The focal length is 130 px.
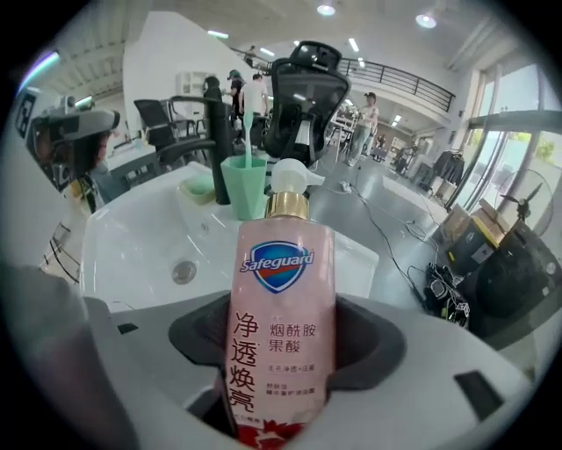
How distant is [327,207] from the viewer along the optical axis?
124.5 centimetres

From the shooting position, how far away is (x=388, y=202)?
5.432ft

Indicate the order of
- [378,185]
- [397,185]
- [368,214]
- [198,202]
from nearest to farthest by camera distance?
1. [198,202]
2. [368,214]
3. [378,185]
4. [397,185]

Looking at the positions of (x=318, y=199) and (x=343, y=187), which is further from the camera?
(x=343, y=187)

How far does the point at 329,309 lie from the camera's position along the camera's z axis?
6.7cm

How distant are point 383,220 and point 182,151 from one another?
1.684 metres

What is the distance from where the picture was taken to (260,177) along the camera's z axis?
7.03 inches

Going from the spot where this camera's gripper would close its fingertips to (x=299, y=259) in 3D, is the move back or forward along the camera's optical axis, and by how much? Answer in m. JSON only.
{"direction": "back", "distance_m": 0.035}

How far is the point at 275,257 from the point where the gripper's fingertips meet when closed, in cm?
5.1

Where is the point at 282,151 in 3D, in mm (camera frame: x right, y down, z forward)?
(-18, -558, 895)

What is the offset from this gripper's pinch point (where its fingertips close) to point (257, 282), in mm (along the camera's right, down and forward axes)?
(-8, -23, -36)

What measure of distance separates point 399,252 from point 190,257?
1437 millimetres

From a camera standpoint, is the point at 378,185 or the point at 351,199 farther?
the point at 378,185

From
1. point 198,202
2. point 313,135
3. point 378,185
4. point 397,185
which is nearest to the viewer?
point 198,202

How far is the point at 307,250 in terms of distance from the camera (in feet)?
0.244

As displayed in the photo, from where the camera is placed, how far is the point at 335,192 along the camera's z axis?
1511mm

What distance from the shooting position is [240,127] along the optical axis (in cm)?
156.3

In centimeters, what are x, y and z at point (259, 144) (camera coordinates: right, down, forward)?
(-22.5, -74.1, 106.2)

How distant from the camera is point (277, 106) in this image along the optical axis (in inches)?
27.89

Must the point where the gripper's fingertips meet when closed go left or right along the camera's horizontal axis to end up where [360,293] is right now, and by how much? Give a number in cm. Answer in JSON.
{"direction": "right", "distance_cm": 11.1}

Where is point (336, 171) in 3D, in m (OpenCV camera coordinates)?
(0.890, -0.965, 2.106)

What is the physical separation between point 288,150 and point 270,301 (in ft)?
3.311

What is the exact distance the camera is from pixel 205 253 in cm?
26.6

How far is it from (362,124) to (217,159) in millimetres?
3512

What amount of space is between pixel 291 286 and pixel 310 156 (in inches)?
41.09

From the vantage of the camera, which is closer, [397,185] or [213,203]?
[213,203]

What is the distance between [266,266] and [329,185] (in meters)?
1.781
